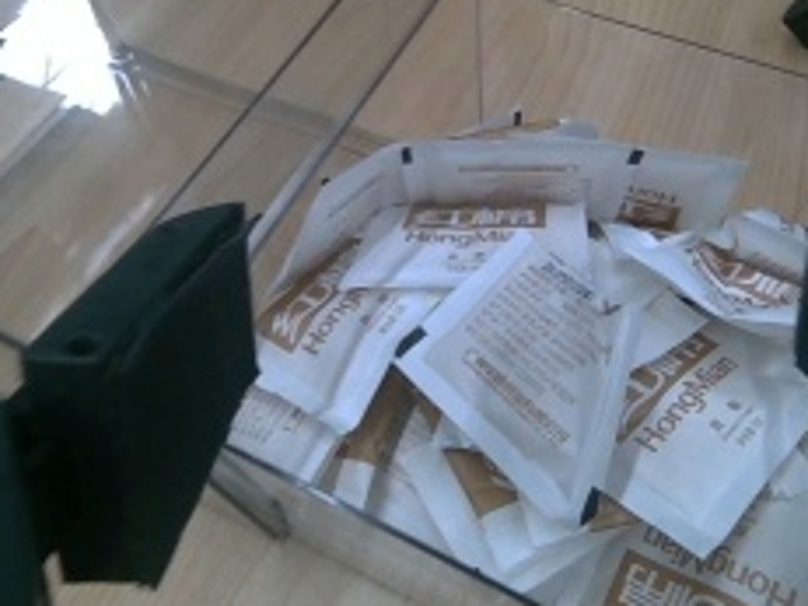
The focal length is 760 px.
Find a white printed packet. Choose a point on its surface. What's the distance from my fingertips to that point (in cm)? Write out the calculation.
Where the fingertips would meet: at (509, 254), depth ≈ 11.4 cm
White printed packet: at (725, 404), depth ≈ 18.1 cm
Forward = object depth - fingertip depth = 18.1 - 11.4 = 6.7 cm
Right of the fingertips ≈ 5.8 cm
Down from the fingertips ≈ 4.0 cm
Straight-line distance = √(forward² + right² + down²) = √(6.7² + 5.8² + 4.0²) = 9.7 cm
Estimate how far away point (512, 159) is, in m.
0.22
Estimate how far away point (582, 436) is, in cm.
17.9
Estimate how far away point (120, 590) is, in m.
0.22
